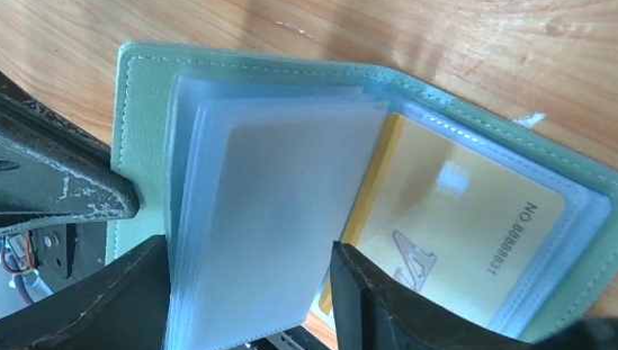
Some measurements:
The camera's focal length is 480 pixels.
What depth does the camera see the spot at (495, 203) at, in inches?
5.4
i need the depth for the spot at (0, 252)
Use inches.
16.4
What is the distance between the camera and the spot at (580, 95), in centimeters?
12.7
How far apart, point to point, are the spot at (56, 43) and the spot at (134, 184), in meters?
0.181
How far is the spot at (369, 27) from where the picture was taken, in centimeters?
15.5
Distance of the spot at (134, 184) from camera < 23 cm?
yes
